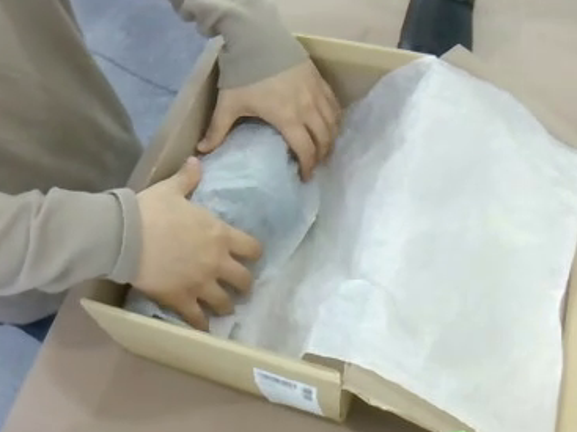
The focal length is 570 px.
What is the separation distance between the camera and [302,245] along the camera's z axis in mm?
525

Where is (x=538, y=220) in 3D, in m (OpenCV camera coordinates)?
(0.214, -0.002, 0.457)

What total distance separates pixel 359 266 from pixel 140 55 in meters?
1.850

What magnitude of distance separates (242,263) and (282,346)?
3.33 inches

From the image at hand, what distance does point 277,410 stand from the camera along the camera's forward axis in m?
0.471

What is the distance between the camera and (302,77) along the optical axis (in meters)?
0.512

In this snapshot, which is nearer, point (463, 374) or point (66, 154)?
point (463, 374)

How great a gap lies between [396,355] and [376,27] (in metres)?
0.514

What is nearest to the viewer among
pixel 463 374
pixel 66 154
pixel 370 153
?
pixel 463 374

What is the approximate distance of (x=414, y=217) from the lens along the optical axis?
426mm

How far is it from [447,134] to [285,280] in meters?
0.195

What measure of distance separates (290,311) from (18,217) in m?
0.255

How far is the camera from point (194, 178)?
1.547 ft

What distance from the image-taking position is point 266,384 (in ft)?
1.414

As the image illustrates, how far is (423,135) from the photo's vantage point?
46.2 centimetres

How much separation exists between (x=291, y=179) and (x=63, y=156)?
0.265 m

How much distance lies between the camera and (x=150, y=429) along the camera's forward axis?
466mm

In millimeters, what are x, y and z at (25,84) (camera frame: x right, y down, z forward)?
(-252, -137, 508)

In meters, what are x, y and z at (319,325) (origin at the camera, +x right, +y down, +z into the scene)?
(0.022, 0.076, 0.387)

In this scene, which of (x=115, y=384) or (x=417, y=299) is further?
(x=115, y=384)

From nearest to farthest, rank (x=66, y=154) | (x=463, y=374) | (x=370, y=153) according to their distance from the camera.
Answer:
(x=463, y=374) < (x=370, y=153) < (x=66, y=154)

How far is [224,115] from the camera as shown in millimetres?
511

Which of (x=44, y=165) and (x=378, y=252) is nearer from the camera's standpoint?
(x=378, y=252)
